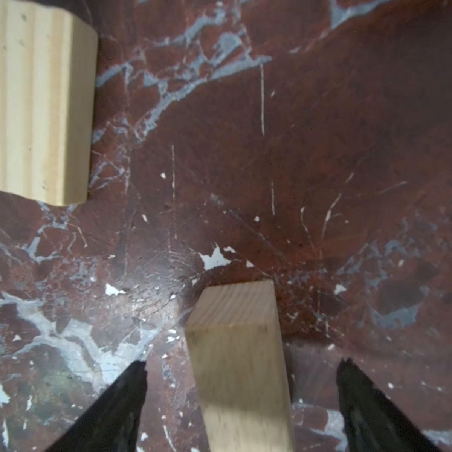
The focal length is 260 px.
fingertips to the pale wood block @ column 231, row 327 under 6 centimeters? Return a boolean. true
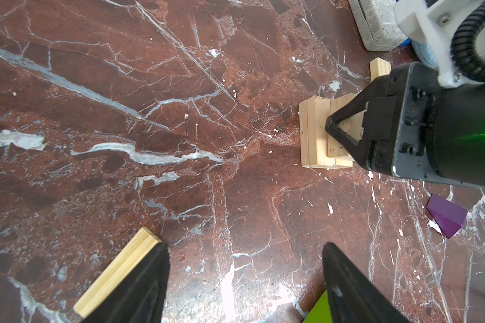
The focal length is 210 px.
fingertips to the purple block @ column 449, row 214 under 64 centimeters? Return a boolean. true
